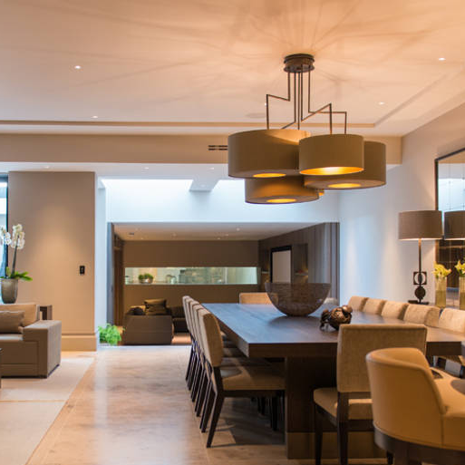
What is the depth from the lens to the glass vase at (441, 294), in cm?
652.0
